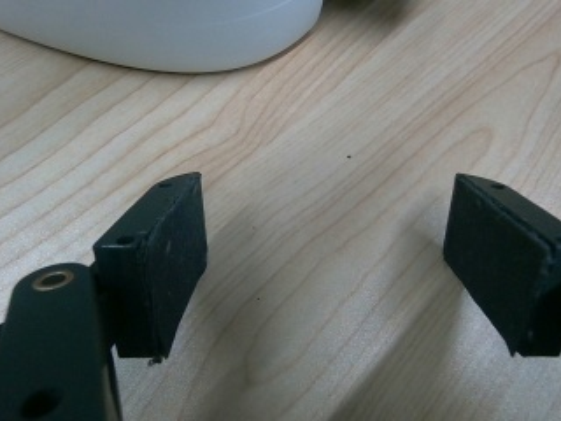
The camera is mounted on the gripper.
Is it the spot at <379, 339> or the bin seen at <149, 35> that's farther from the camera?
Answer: The bin seen at <149, 35>.
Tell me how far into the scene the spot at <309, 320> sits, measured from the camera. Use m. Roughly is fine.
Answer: 0.10 meters.
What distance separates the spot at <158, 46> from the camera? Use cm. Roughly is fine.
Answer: 12 centimeters.
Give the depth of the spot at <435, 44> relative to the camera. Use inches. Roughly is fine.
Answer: 5 inches.
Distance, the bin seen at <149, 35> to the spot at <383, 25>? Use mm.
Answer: 85 millimeters.
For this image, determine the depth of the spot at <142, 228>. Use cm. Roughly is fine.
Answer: 6 centimeters.
